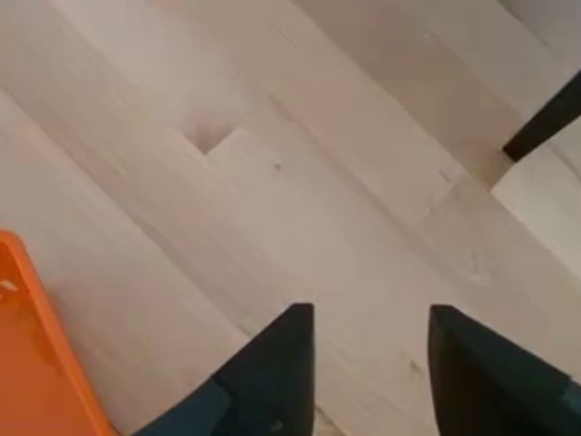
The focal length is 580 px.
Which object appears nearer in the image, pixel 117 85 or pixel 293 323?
pixel 293 323

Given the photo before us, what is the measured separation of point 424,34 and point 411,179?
0.09 m

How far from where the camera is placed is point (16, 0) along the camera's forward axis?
0.29m

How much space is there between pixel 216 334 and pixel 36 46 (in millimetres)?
165

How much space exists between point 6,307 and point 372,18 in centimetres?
23.4

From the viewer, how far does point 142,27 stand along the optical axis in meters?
0.30

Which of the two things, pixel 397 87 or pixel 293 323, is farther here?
pixel 397 87

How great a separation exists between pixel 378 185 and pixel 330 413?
0.376 feet

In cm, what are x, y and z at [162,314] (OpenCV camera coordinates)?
(-5.9, 4.4, 26.6)

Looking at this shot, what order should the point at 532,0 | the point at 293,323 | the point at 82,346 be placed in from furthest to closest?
the point at 532,0 > the point at 82,346 > the point at 293,323

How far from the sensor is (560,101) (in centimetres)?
24.7

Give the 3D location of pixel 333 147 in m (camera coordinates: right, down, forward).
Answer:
(0.023, -0.036, 0.296)

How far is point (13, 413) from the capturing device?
24.8 cm

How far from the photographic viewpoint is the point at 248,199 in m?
0.28

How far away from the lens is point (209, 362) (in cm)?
26.3

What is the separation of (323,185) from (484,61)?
4.74 inches

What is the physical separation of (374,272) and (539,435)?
0.22 metres

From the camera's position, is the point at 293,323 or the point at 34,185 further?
the point at 34,185

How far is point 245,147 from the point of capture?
0.29m

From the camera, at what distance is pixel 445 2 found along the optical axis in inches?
12.78

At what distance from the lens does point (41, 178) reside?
0.898 feet

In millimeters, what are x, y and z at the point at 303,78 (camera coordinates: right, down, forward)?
(7, -73, 302)

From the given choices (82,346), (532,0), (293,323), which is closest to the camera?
(293,323)
